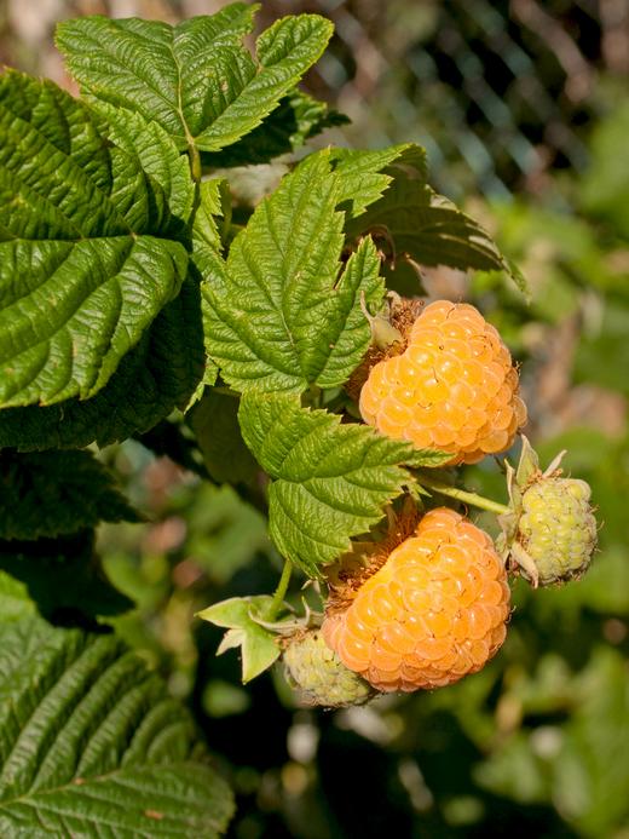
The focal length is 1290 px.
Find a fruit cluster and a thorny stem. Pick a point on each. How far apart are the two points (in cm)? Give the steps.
Fruit cluster: pixel (440, 555), depth ≈ 14.7 cm
Thorny stem: pixel (463, 495), depth ≈ 15.1 cm
Offset across the image ≈ 0.7 cm
Depth offset = 15.1 - 14.7 = 0.4 cm
Distance = √(offset across the image² + depth offset²) = √(0.7² + 0.4²) = 0.8 cm
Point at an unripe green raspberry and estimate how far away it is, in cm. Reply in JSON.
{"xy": [558, 528], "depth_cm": 14.8}
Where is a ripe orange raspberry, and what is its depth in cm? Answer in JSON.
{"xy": [425, 609], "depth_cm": 14.5}
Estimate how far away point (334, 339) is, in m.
0.150
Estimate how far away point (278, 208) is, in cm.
15.3
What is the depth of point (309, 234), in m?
0.151
